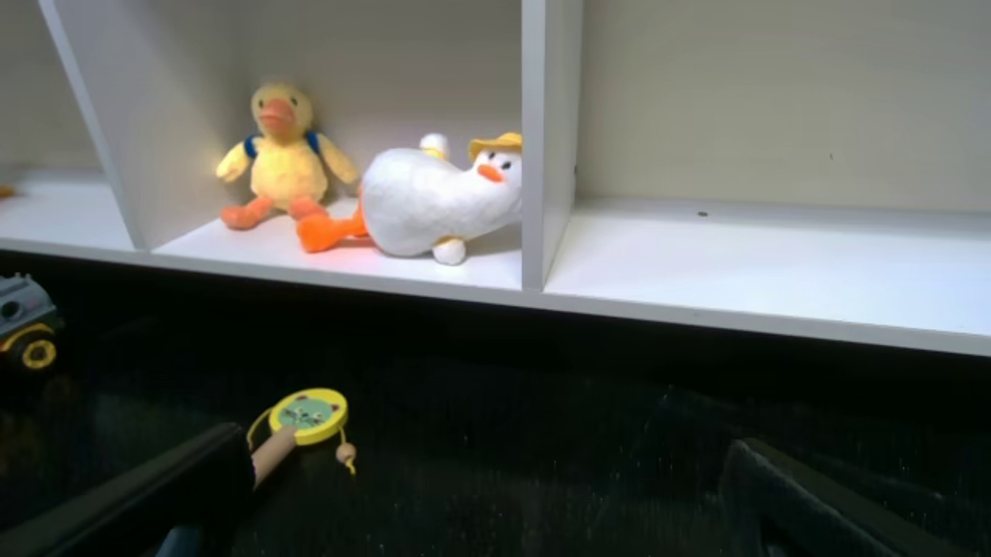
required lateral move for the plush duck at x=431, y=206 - left
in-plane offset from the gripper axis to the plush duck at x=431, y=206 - left 1.8 inches and down 1.7 inches
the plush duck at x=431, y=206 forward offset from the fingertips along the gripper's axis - 9.8 inches
